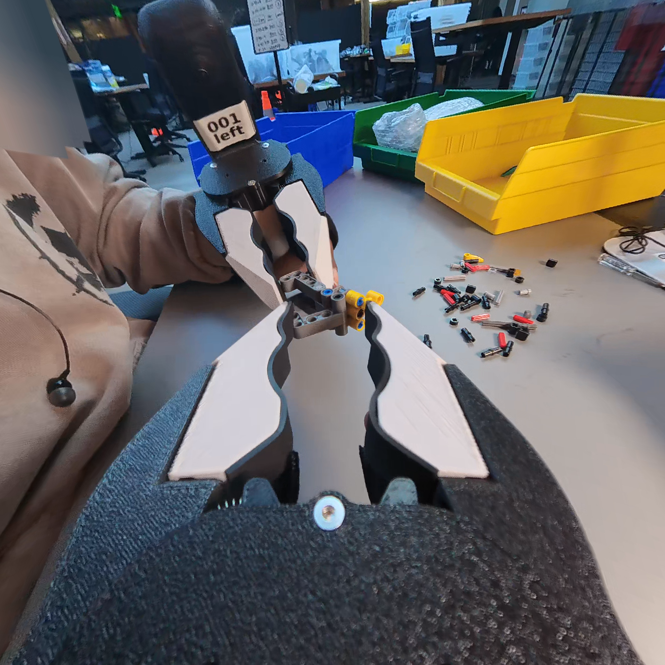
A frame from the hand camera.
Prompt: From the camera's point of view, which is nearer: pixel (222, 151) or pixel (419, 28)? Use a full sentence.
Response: In the depth comparison of pixel (222, 151) and pixel (419, 28), the closer one is pixel (222, 151).

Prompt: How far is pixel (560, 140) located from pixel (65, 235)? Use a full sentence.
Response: The vector from pixel (560, 140) to pixel (65, 235) has a length of 73.8cm.

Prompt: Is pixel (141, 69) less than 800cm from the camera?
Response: Yes

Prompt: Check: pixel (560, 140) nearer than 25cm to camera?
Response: No

